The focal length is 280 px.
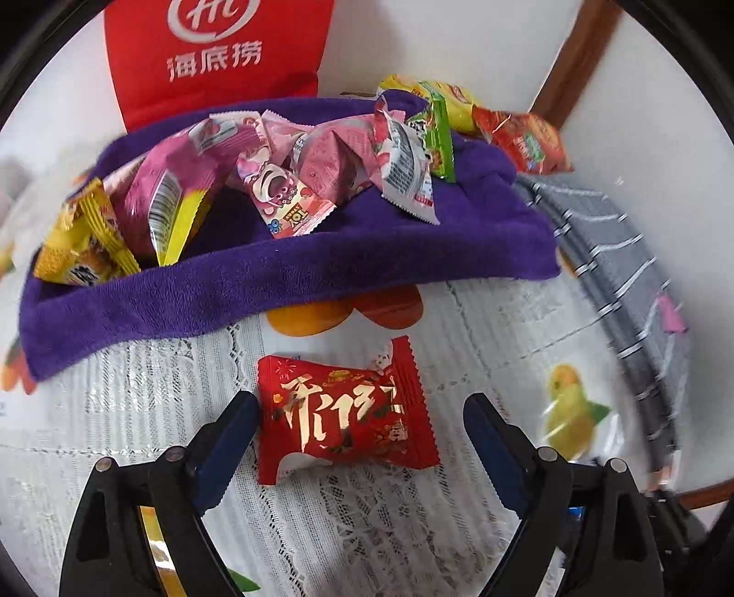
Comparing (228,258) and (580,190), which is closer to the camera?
(228,258)

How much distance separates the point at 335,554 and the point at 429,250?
150 millimetres

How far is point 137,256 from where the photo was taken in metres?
0.111

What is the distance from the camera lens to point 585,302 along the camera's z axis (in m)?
0.188

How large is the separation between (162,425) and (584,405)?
24.7 centimetres

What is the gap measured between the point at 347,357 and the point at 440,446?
0.061m

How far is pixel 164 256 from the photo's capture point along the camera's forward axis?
0.326 feet

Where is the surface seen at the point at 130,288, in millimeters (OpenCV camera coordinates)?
(-100, -13, 91)

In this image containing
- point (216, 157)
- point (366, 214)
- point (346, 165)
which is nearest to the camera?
point (216, 157)

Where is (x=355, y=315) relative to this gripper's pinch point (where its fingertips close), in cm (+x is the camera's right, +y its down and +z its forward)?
(-0.3, -3.7, 1.2)

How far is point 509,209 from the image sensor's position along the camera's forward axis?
0.578 ft

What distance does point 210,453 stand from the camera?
0.068 metres

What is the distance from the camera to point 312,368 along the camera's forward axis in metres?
0.113

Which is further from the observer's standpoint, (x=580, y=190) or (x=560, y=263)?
(x=580, y=190)

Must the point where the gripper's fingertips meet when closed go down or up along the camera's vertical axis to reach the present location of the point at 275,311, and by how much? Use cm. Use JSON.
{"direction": "up", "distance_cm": 3.9}

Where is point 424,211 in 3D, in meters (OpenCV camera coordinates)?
(0.042, -0.073, 0.178)

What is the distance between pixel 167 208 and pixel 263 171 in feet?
0.194

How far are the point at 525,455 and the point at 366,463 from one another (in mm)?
68

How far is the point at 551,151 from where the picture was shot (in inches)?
10.87

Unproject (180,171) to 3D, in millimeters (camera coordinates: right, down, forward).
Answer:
(-90, -73, 104)

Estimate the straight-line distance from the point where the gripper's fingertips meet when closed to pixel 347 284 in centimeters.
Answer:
5.3

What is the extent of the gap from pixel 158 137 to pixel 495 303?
0.317m

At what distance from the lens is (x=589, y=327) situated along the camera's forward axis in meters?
0.176

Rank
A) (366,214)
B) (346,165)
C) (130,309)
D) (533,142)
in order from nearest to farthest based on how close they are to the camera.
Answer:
(130,309) → (346,165) → (366,214) → (533,142)

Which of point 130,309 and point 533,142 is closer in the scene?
point 130,309

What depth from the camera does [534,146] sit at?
0.259 meters

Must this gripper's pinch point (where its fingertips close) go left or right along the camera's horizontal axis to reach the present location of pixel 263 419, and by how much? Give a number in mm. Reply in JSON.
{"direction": "left", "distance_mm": 42}
